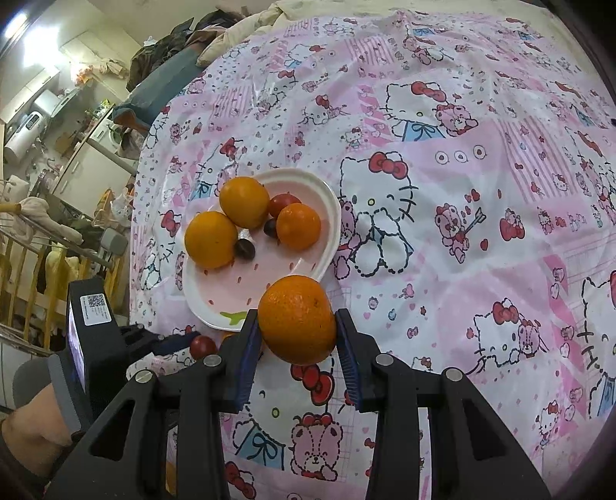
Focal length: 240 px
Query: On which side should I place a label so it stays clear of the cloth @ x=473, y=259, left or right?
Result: left
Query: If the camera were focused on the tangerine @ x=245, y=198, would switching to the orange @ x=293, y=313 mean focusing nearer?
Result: yes
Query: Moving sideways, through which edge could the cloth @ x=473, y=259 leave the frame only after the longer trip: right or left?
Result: left
